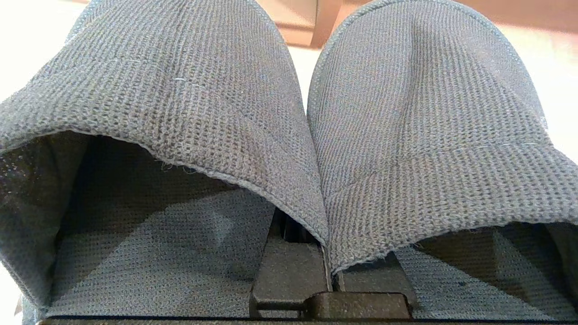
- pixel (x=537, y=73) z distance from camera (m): 0.702
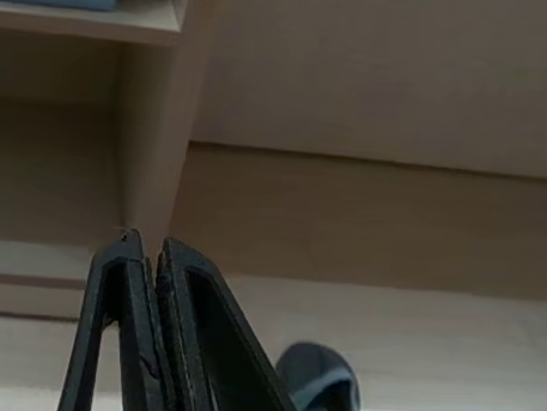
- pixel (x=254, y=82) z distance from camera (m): 1.467
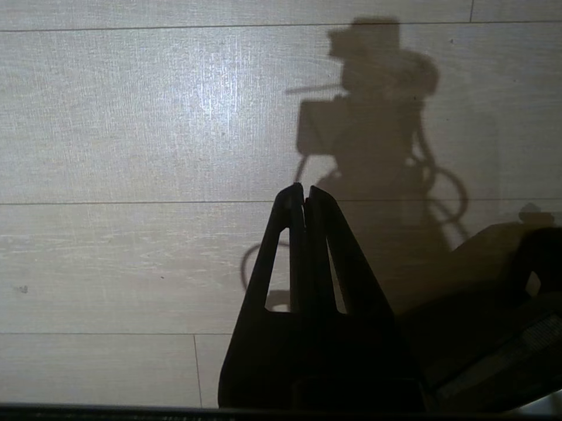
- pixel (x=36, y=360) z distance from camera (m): 0.550
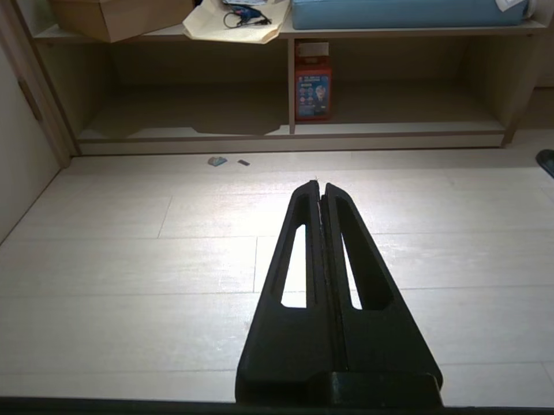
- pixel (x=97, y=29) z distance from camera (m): 1.103
